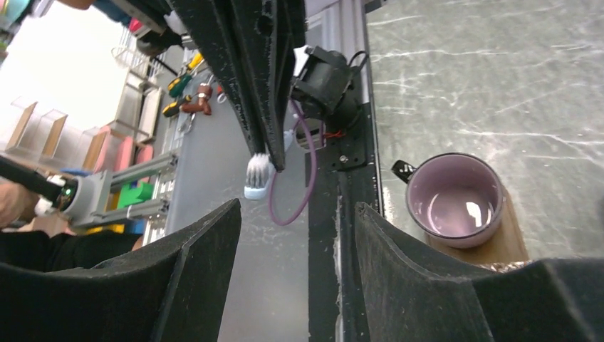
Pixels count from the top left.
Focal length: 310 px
the spot at (186, 23) distance from viewpoint: 5 inches
the spot at (560, 119) z-depth: 15 inches
the spot at (568, 251) compared to the spot at (221, 164), nearer: the spot at (568, 251)
sensor-to-spot at (488, 52) distance: 18 inches
